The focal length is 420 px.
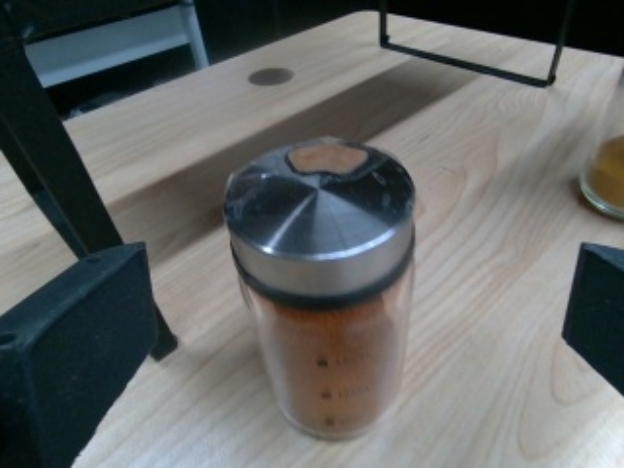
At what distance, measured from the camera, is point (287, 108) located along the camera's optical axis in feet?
1.337

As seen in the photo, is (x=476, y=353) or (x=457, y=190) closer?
(x=476, y=353)

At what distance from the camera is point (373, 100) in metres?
0.404

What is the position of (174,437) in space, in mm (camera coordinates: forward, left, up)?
(181, 59, -88)

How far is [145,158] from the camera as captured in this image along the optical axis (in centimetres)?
36.0

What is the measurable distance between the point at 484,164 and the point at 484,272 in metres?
0.109

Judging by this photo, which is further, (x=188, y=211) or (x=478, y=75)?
(x=478, y=75)

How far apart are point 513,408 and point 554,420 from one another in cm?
1.7

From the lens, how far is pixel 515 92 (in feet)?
1.291

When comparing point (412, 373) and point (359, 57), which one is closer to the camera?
point (412, 373)

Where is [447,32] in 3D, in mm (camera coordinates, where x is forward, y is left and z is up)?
(526, -170, 253)

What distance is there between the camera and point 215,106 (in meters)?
0.424

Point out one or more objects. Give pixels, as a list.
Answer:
- steel cap (324, 293)

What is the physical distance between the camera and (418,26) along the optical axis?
0.549m

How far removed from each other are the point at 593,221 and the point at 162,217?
27.9cm

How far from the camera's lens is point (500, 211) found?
26.8 cm

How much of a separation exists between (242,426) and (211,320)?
62 millimetres

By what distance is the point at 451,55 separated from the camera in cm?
47.0
